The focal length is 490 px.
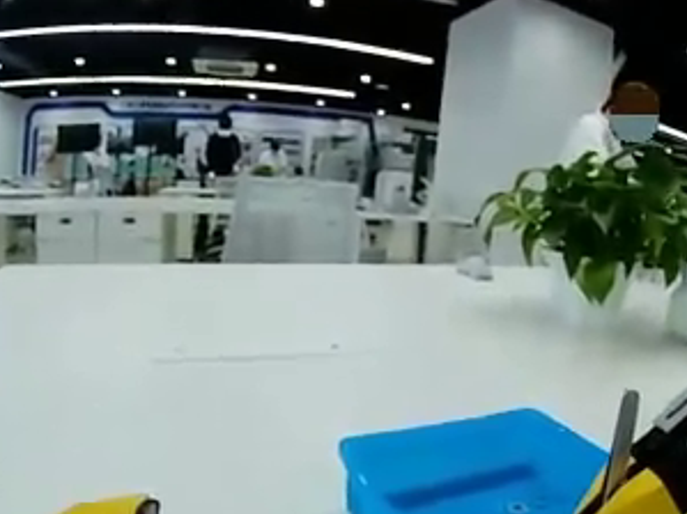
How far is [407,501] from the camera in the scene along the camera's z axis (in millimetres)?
313

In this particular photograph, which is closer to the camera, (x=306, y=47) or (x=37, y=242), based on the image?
(x=37, y=242)

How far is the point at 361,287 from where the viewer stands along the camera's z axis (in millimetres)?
988

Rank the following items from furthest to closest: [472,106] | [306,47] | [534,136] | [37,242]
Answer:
[306,47]
[472,106]
[534,136]
[37,242]

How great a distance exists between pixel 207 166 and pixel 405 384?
4.81m

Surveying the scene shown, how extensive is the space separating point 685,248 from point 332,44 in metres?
4.61

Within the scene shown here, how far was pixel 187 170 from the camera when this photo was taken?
16.671 ft

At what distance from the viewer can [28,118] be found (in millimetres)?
4988

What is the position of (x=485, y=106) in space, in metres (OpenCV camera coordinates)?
(0.978, -1.077, 3.215)

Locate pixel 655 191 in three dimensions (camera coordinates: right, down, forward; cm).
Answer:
(48.6, -10.9, 64.5)

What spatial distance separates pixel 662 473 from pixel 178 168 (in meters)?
5.39

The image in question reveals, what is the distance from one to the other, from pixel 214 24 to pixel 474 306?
4.44 m

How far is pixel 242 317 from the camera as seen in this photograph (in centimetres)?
74.8

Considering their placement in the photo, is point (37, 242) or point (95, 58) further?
point (95, 58)

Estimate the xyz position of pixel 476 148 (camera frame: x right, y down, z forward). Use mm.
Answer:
(930, -784, 3301)

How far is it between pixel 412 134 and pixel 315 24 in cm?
153.8

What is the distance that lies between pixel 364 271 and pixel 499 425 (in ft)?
2.69

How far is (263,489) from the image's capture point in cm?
32.7

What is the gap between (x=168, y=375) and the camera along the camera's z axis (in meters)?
0.52

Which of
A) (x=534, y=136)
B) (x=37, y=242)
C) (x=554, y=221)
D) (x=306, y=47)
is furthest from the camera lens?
(x=306, y=47)

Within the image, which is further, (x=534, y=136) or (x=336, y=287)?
(x=534, y=136)

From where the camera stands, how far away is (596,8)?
302.7 cm

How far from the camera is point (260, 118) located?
501.2 centimetres
